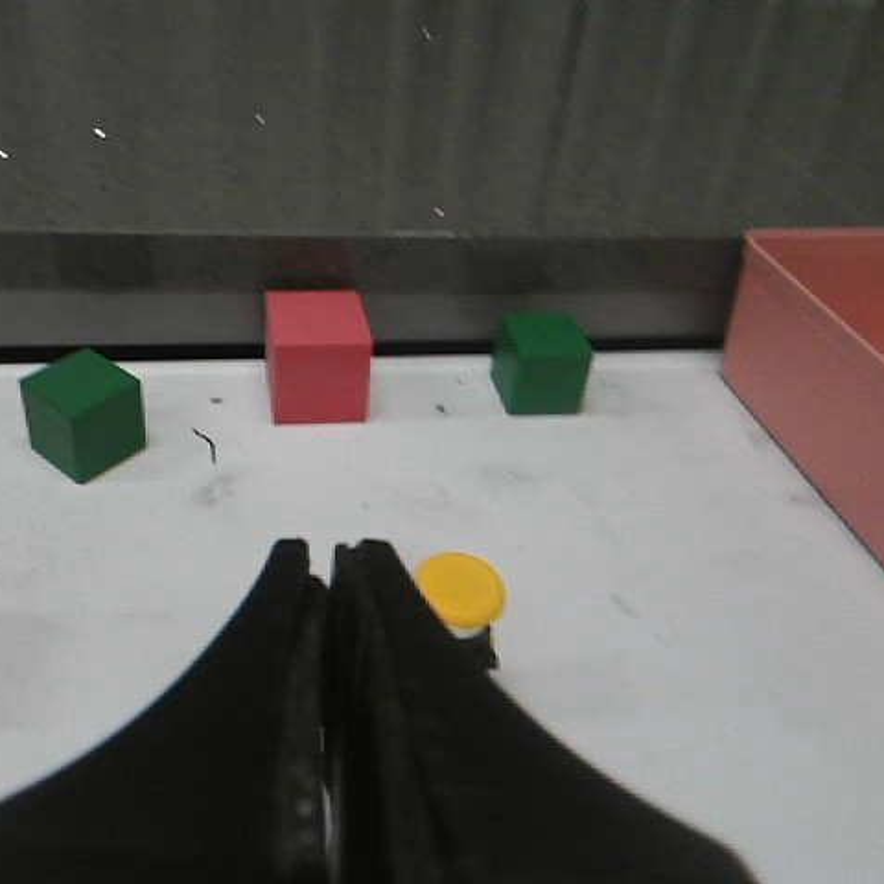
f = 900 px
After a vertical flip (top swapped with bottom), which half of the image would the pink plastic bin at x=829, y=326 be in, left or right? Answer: right
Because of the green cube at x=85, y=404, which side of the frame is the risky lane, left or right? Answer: left
